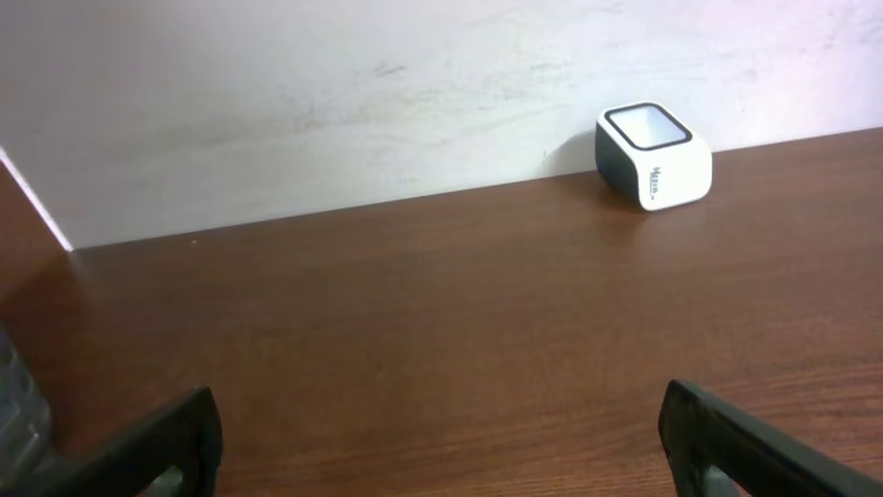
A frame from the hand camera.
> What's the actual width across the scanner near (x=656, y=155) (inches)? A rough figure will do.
about 5 inches
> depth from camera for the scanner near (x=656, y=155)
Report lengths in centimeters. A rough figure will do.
about 48 centimeters
